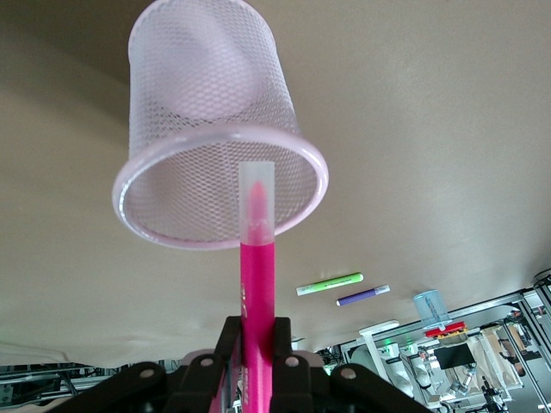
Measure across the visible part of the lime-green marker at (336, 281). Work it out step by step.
True size ≈ 12.9 cm
Opposite edges: (297, 291), (362, 276)
Size in pixels = √((362 − 297)² + (291 − 276)²) = 67 px
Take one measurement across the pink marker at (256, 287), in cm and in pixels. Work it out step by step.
True size ≈ 1.4 cm
Opposite edges: (241, 287), (274, 287)
Size in pixels = 274 − 241 = 33 px
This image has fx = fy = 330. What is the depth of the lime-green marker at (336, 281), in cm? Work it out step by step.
Depth = focal length × true size / size in pixels = 330 × 12.9 / 67 = 63.5 cm
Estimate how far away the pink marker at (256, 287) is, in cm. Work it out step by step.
Depth = focal length × true size / size in pixels = 330 × 1.4 / 33 = 14.0 cm
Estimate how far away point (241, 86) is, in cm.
12.2
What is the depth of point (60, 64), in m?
0.172
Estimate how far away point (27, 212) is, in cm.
27.0
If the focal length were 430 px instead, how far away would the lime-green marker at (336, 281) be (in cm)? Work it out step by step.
Depth = focal length × true size / size in pixels = 430 × 12.9 / 67 = 82.8 cm
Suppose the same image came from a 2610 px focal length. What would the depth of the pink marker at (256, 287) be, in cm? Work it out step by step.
Depth = focal length × true size / size in pixels = 2610 × 1.4 / 33 = 110.7 cm
